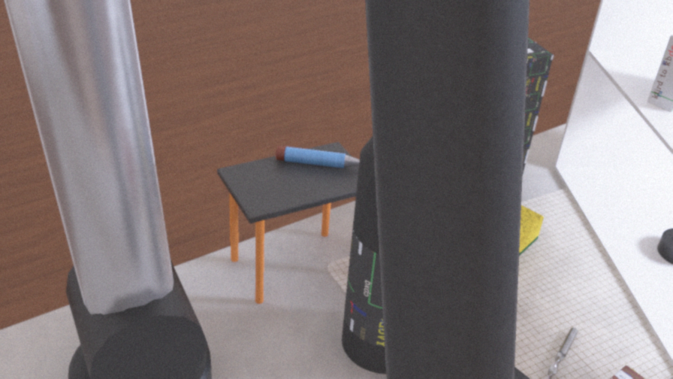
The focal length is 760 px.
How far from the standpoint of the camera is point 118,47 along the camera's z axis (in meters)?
0.504

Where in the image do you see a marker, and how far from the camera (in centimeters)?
[315, 157], 83.0 centimeters

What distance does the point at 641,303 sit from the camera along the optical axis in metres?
0.874

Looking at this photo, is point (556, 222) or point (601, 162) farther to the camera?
point (601, 162)

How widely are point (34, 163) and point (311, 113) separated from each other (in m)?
1.023

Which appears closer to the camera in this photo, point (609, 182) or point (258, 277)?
point (258, 277)

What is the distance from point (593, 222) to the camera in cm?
99.2

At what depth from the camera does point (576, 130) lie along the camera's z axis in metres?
1.060

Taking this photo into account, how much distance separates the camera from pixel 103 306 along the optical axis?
62.8cm

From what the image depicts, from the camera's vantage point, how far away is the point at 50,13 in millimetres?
470

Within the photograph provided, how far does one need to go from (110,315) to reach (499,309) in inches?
14.43

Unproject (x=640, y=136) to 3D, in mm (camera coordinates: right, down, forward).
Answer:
(430, -75, 1079)

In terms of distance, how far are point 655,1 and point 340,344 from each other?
581 mm

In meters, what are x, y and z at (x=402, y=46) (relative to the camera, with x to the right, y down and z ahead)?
(0.028, -0.061, 0.326)

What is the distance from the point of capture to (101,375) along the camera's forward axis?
636mm

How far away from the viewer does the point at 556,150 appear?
1145 mm

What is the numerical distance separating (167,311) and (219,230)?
173.2 centimetres

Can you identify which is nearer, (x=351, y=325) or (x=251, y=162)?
(x=351, y=325)
